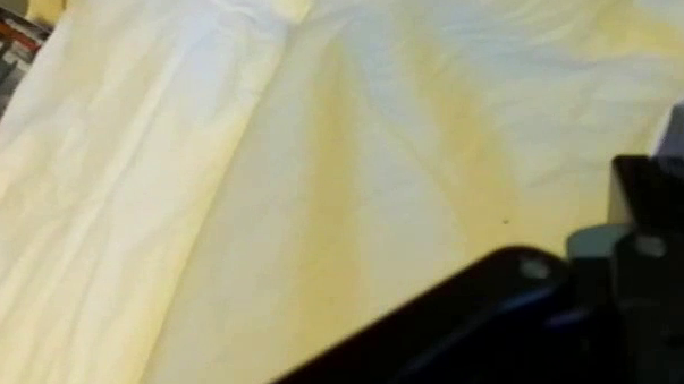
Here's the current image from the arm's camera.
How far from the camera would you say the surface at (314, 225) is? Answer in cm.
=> 34.0 cm
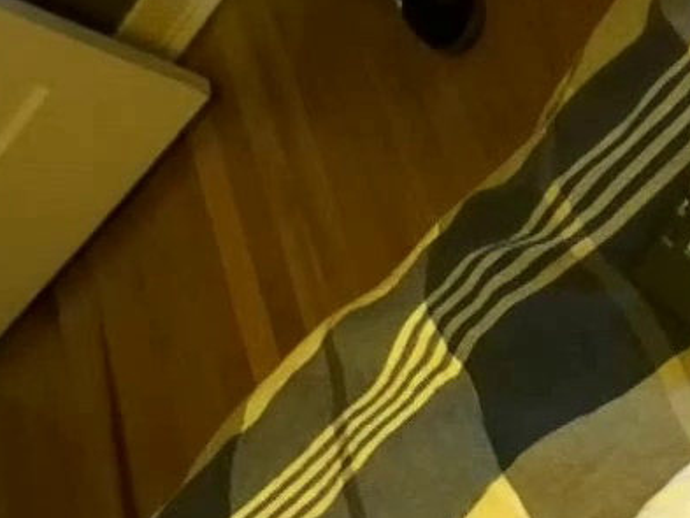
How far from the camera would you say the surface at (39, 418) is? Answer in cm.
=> 247.6 cm
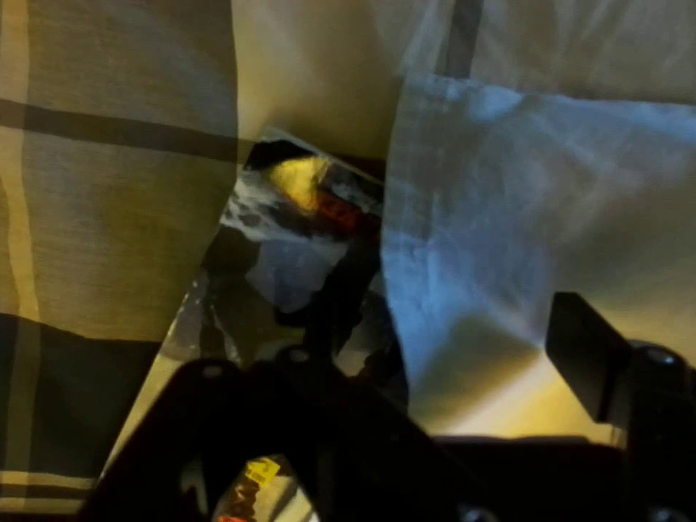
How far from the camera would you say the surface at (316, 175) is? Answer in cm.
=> 16.9 cm
